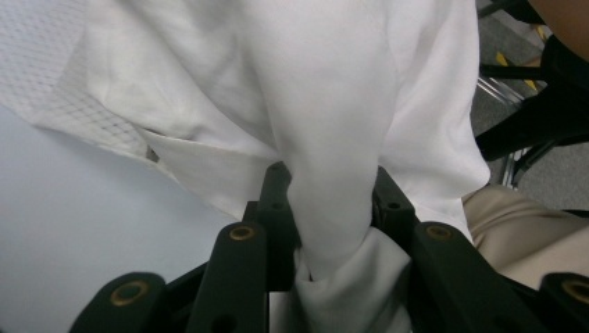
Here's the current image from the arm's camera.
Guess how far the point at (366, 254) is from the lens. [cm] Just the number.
7.3
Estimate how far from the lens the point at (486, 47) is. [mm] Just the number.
1385
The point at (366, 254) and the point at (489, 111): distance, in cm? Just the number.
157.4
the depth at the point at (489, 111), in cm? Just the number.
135.4
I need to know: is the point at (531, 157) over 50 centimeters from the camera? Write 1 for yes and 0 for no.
1
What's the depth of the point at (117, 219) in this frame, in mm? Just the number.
222
